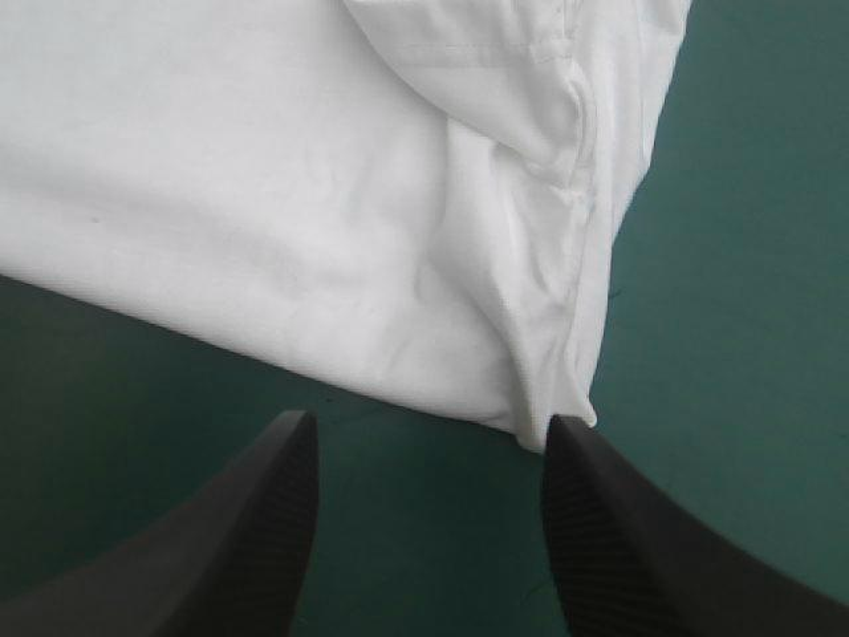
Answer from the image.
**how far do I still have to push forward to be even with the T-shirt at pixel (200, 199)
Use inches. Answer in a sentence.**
The along-axis distance from the fingertips to the T-shirt at pixel (200, 199) works out to 5.3 inches.

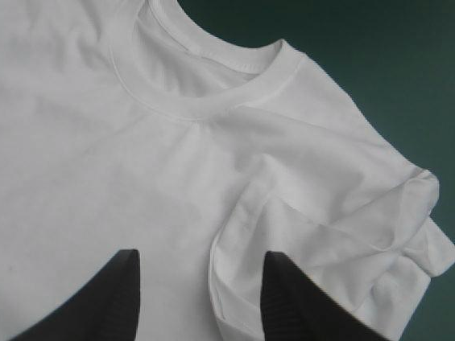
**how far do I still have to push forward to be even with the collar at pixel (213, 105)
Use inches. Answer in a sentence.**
The along-axis distance from the fingertips to the collar at pixel (213, 105) works out to 9.4 inches.

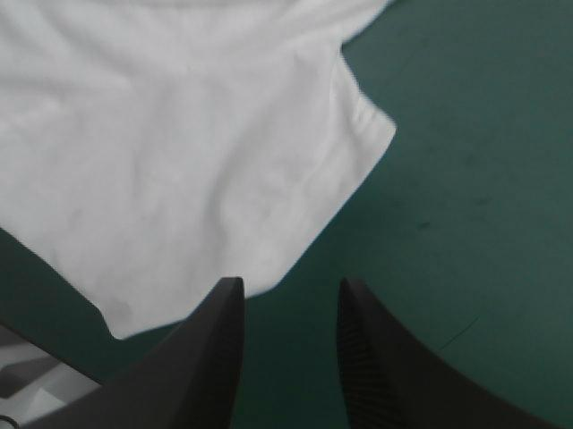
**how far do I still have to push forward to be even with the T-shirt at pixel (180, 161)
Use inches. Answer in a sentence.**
The along-axis distance from the fingertips to the T-shirt at pixel (180, 161) works out to 5.2 inches.

